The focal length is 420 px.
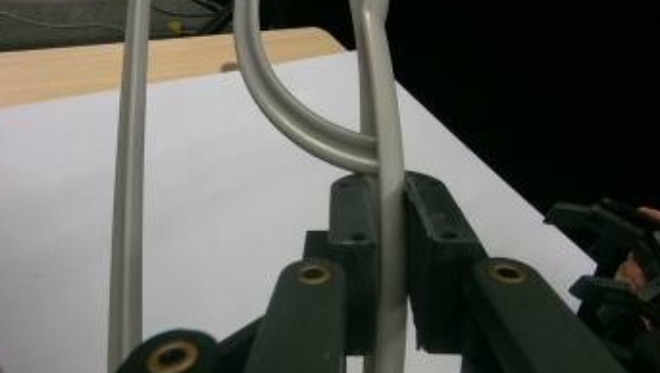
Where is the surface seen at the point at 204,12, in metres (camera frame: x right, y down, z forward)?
(-0.515, -0.721, 1.736)

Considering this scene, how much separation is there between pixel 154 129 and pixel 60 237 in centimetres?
14.0

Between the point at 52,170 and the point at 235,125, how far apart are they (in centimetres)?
17.8

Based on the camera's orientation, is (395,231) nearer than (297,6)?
Yes

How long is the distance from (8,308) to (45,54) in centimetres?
28.8

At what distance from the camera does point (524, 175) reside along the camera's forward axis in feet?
3.256

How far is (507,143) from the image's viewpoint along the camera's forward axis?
39.29 inches

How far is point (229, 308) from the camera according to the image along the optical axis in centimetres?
33.3

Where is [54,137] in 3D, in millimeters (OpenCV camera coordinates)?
(-234, -42, 364)

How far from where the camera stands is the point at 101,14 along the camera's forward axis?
1.503 meters

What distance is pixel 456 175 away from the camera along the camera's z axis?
58.1cm

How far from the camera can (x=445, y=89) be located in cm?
107.1

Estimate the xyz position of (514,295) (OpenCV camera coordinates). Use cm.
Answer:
(2.8, 1.7, 6.2)

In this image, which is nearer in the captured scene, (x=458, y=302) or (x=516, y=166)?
(x=458, y=302)

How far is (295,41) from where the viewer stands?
672 mm

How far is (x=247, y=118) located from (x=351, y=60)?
265 millimetres

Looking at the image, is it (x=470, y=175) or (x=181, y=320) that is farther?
(x=470, y=175)

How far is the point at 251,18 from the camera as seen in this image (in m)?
0.108

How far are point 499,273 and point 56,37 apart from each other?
5.393ft

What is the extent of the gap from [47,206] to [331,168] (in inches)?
10.79

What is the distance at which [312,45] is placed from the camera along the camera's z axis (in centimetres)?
68.6

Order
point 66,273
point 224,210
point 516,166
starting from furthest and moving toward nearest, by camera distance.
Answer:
point 516,166 → point 224,210 → point 66,273

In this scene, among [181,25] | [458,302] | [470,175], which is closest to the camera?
[458,302]
